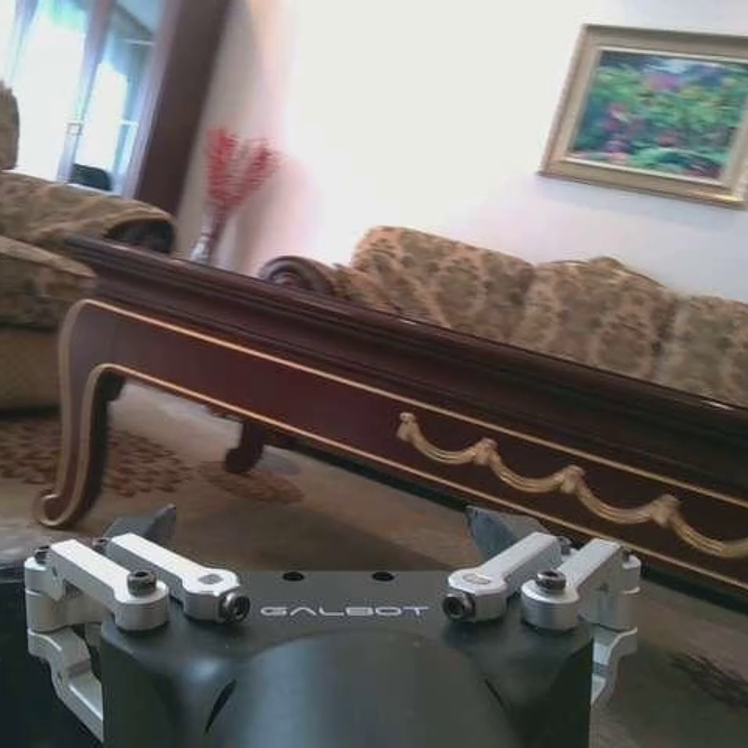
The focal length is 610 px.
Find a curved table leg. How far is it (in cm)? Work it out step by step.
Pixel: (91, 382)
Edge pixels: (67, 526), (99, 308)
Apparent size = √((99 − 67)² + (526 − 308)²) = 220 px
Physical size ≈ 38.6 cm
Distance from the camera = focal length × physical size ÷ apparent size = 610 × 38.6 ÷ 220 = 107.0 cm
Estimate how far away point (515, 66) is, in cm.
273.6
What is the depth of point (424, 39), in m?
2.880
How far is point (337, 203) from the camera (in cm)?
304.6
